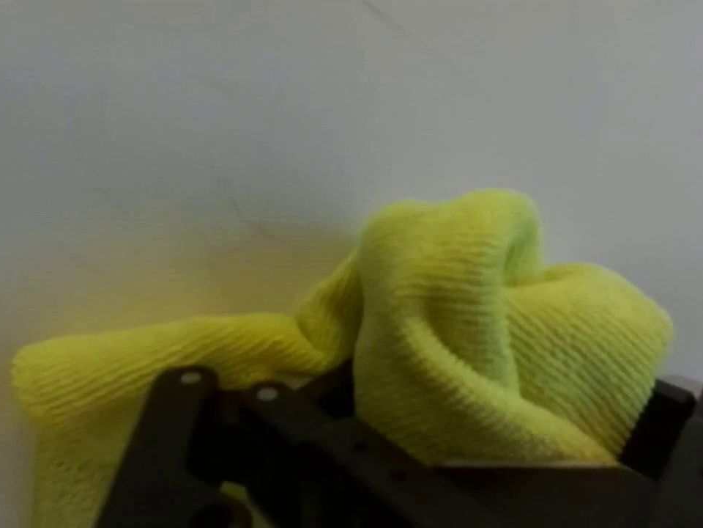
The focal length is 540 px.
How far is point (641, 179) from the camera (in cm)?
14.1
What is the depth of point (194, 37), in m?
0.14
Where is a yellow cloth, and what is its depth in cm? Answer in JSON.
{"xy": [504, 347], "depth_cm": 10.9}
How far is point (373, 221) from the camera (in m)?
0.12
